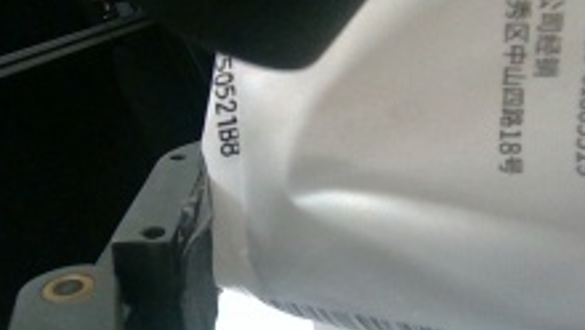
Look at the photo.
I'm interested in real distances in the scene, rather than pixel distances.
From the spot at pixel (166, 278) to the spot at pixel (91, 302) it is 1 centimetre.
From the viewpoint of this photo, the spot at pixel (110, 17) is 113 centimetres away.
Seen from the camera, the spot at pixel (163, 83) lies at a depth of 118 centimetres.
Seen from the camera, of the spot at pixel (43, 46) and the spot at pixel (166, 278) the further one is the spot at pixel (43, 46).
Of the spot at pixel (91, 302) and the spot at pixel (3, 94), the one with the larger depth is the spot at pixel (3, 94).
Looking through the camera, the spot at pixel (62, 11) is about 107 centimetres away.
